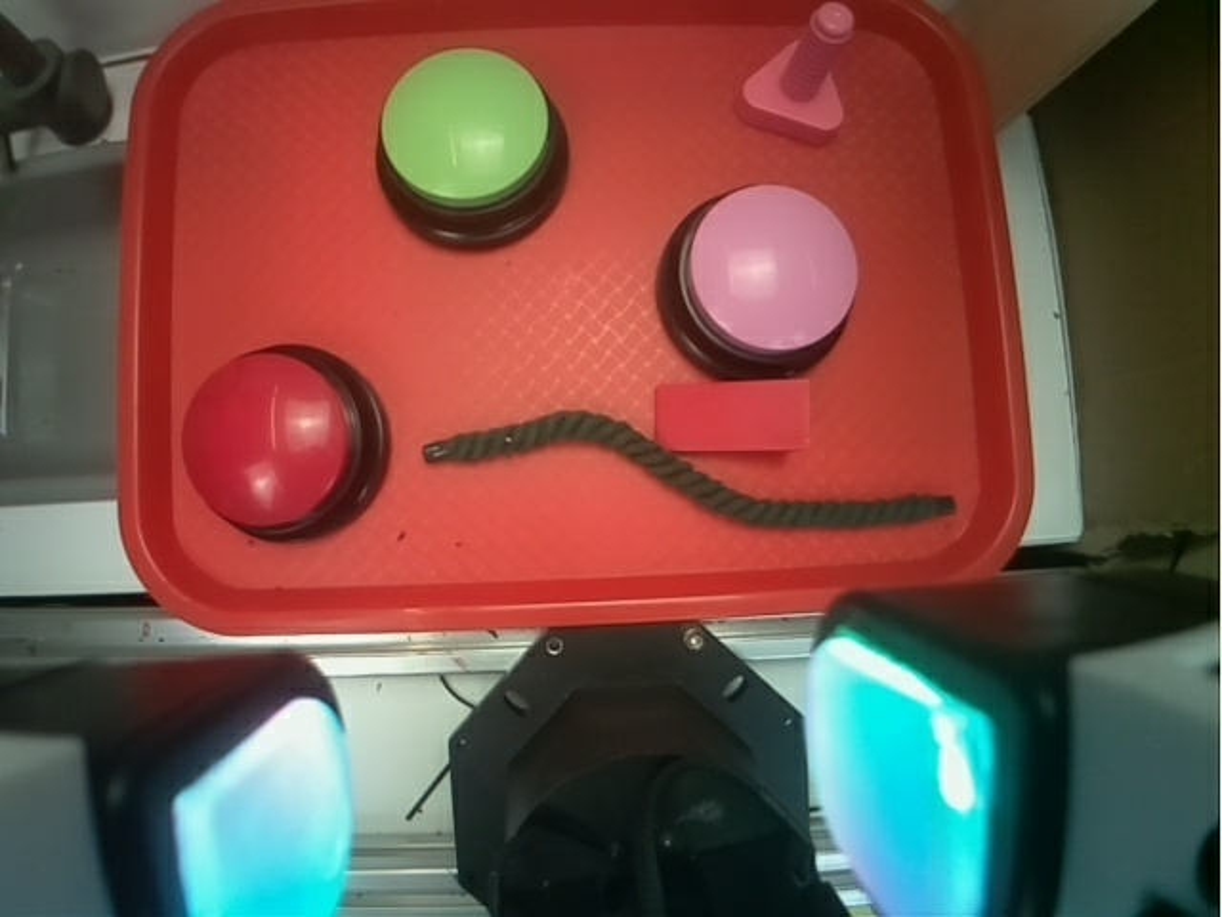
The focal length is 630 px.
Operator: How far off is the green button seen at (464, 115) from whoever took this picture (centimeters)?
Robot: Around 25.3 centimeters
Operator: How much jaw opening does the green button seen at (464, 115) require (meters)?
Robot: Around 0.068 meters
